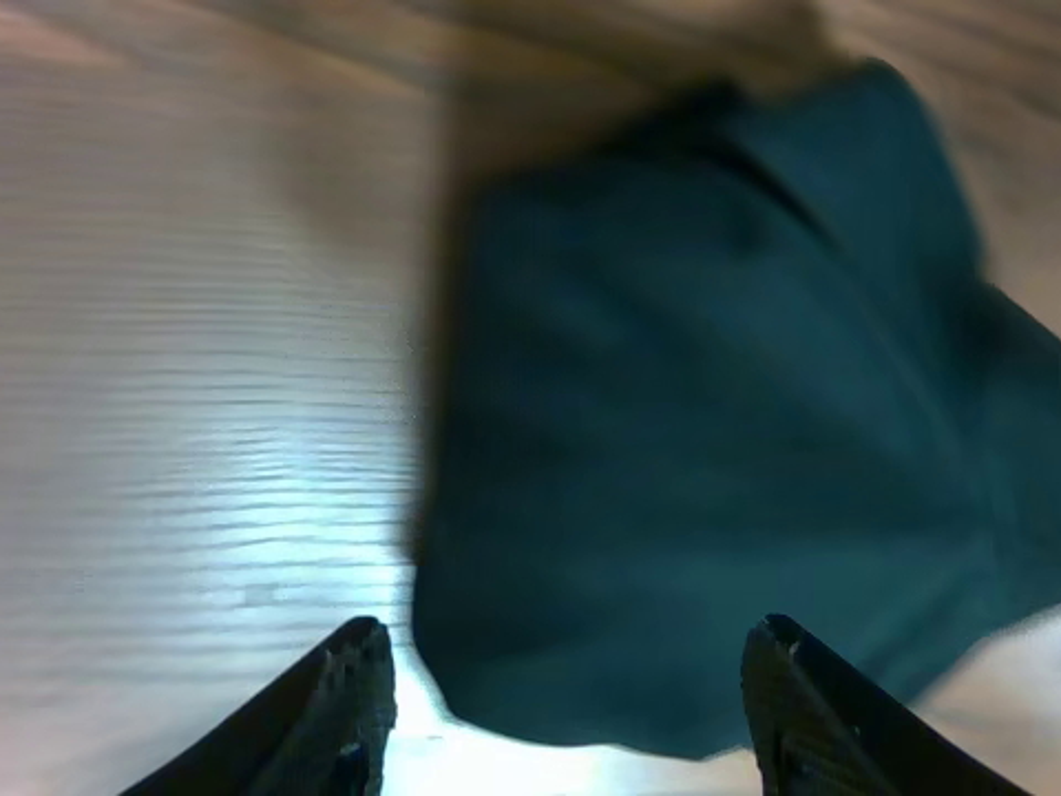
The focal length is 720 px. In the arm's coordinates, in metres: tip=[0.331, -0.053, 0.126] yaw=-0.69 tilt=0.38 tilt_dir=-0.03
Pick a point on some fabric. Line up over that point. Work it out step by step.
Fabric: at (770, 423)
Where the gripper would land: (437, 411)
Gap right in the image ≈ 0.095 m
Gap up in the image ≈ -0.002 m
Image right, in the arm's axes = (cos(yaw), sin(yaw)) = (cos(-0.69), sin(-0.69)) = (0.771, -0.637)
Image up, in the arm's axes = (-sin(yaw), cos(yaw)) = (0.637, 0.771)
Move = gap right × image right + gap up × image up = 0.095 × (0.771, -0.637) + (-0.002) × (0.637, 0.771) = (0.072, -0.062) m
Target = tip + move = (0.331, -0.053) + (0.072, -0.062) = (0.403, -0.115) m
Length of the move = √(0.072² + (-0.062)²) = 0.095 m
Lined up already (within 0.02 m)? 0.095 ≥ 0.02, so no
